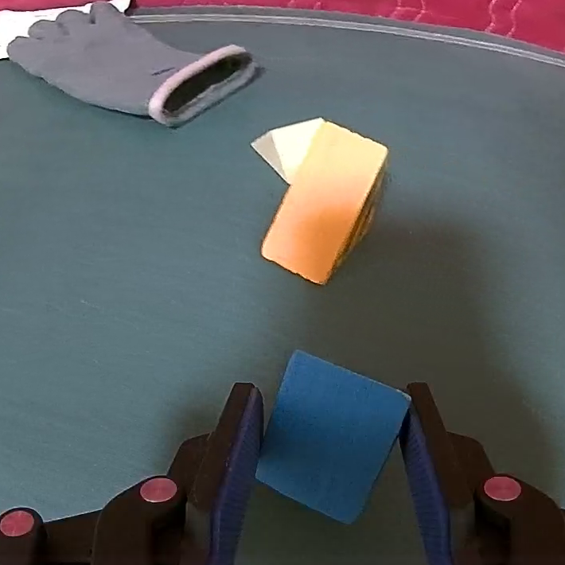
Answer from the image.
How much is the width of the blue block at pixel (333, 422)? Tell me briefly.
It's about 0.029 m across.

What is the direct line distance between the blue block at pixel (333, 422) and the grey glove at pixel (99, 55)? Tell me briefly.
~0.281 m

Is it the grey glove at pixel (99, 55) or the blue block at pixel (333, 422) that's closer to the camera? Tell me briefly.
The blue block is the nearer one.

